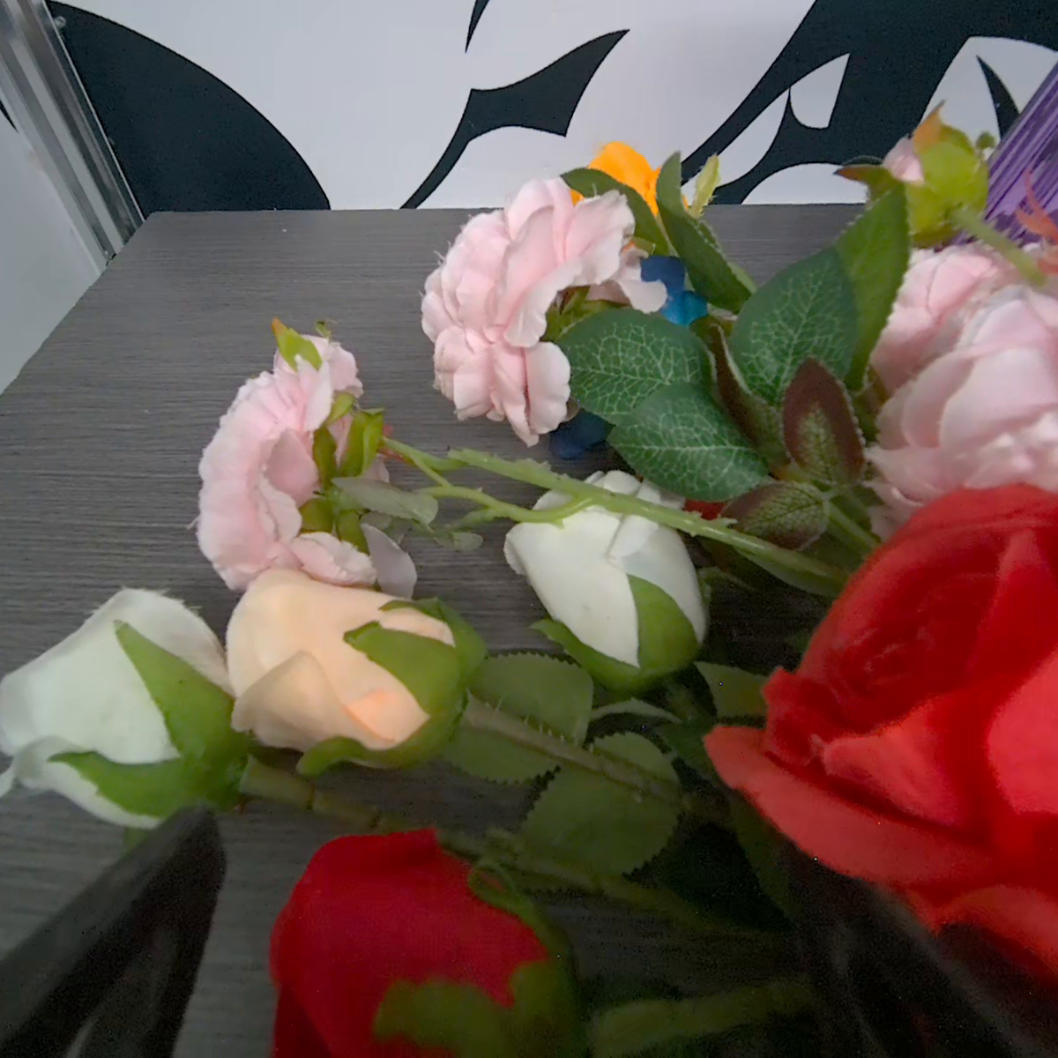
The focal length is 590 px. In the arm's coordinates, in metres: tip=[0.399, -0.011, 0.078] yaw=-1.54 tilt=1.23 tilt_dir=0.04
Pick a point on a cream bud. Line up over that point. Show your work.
Cream bud: at (324, 669)
Going straight down, the gripper lands at: (500, 936)
Gap right in the image ≈ -0.032 m
Gap up in the image ≈ 0.030 m
Image right, in the arm's axes = (cos(yaw), sin(yaw)) = (cos(-1.54), sin(-1.54)) = (0.031, -1.000)
Image up, in the arm's axes = (-sin(yaw), cos(yaw)) = (1.000, 0.031)
Move = gap right · image right + gap up · image up = -0.032 · (0.031, -1.000) + 0.030 · (1.000, 0.031) = (0.029, 0.033) m
Goal = tip + move = (0.399, -0.011) + (0.029, 0.033) = (0.428, 0.022) m
Length of the move = √(0.029² + 0.033²) = 0.044 m
Lined up before the move (within 0.02 m)? 0.044 ≥ 0.02, so no
